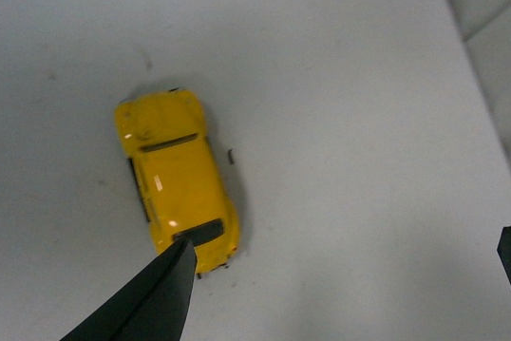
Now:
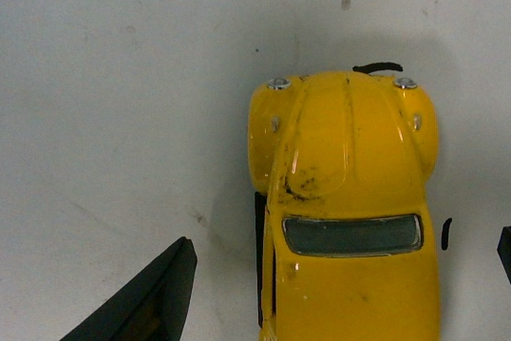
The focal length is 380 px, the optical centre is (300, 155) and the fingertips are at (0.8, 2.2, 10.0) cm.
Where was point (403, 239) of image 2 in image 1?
[191, 140]
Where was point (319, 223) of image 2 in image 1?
[154, 145]
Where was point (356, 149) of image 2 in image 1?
[163, 114]
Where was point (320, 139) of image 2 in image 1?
[147, 115]
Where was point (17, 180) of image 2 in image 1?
out of view
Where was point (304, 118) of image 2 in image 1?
[139, 110]
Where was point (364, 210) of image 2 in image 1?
[172, 136]
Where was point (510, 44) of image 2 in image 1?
[231, 68]
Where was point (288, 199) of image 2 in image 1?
[140, 141]
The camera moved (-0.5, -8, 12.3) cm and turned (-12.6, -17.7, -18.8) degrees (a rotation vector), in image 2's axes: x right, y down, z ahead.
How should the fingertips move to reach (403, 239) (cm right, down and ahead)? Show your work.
Match in image 1: (191, 140)
Lens distortion: small
With the camera's turn undone = (191, 140) rotated by (12.6, 17.7, 18.8) degrees = (332, 41)
Disparity in y = 41 - 239 = -198 px
Pixels from centre = 41 - 155 = -114 px
Depth = (focal length * move down - pixels from centre * move ahead) / disparity = (380 * (-8) - (-114) * 12.3) / (-198) = (-3040 - (-1402.2)) / (-198) = -1637.8 / (-198) = 8.3 cm
Right of the camera = (x - centre x) * depth / focal length = (403 - 300) * 8.3 / 380 = 2.2 cm
Down from the camera = (y - centre y) * depth / focal length = (239 - 155) * 8.3 / 380 = 1.8 cm
Offset = (right, down, depth) - fingertips = (2.2, 1.8, 8.3) - (0.8, 2.2, 10.0) = (1.4, -0.4, -1.7) cm
If I closed now, would that point be between the fingertips? maybe
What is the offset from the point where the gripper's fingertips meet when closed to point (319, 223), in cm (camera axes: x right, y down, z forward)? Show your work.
Match in image 1: (154, 145)
Lens distortion: small
With the camera's turn undone = (154, 145) rotated by (12.6, 17.7, 18.8) degrees = (297, 36)
Disparity in y = 36 - 223 = -187 px
Pixels from centre = 36 - 155 = -119 px
Depth = (focal length * move down - pixels from centre * move ahead) / disparity = (380 * (-8) - (-119) * 12.3) / (-187) = (-3040 - (-1463.7)) / (-187) = -1576.3 / (-187) = 8.4 cm
Right of the camera = (x - centre x) * depth / focal length = (319 - 300) * 8.4 / 380 = 0.4 cm
Down from the camera = (y - centre y) * depth / focal length = (223 - 155) * 8.4 / 380 = 1.5 cm
Offset = (right, down, depth) - fingertips = (0.4, 1.5, 8.4) - (0.8, 2.2, 10.0) = (-0.4, -0.7, -1.6) cm
If I closed now, would that point be between the fingertips? maybe
